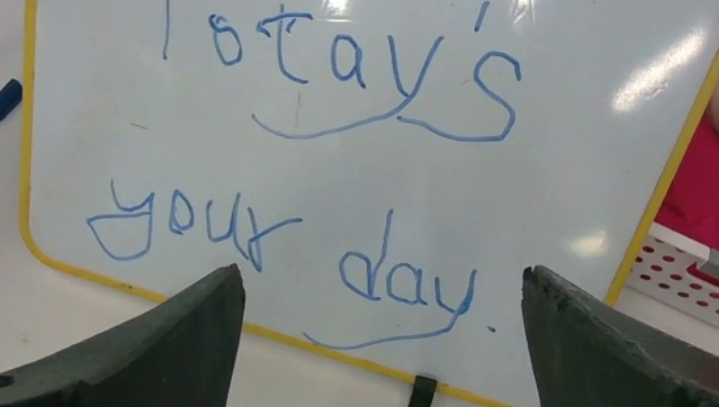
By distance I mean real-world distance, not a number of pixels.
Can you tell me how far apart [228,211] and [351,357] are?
0.11 m

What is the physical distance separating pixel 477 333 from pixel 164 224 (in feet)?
0.63

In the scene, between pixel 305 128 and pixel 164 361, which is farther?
pixel 305 128

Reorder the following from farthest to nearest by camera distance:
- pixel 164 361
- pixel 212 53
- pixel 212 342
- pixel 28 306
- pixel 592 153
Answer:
pixel 28 306 > pixel 212 53 > pixel 592 153 > pixel 212 342 > pixel 164 361

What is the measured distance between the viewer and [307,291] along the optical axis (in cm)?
33.1

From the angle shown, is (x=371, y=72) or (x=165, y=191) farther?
(x=165, y=191)

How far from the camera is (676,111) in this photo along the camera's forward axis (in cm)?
26.1

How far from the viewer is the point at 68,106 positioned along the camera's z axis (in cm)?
32.4

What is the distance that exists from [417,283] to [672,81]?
0.537 feet

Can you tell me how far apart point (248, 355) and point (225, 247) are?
7.6cm

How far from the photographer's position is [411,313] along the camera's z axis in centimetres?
32.2

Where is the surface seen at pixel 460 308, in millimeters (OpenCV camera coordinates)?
(57, 59, 315)

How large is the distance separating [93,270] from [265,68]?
170 mm

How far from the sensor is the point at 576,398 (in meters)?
0.10

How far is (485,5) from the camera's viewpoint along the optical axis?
0.27 meters

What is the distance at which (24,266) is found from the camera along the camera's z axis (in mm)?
380

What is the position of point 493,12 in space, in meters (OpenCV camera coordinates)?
(0.063, -0.090, 0.265)

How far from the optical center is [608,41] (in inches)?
10.17

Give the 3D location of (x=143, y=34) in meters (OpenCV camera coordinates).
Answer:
(-0.113, -0.088, 0.302)

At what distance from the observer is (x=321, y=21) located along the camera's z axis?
11.10 inches

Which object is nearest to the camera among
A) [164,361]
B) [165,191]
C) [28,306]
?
[164,361]

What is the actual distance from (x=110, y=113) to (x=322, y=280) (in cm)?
15.0

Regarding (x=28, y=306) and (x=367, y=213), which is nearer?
(x=367, y=213)
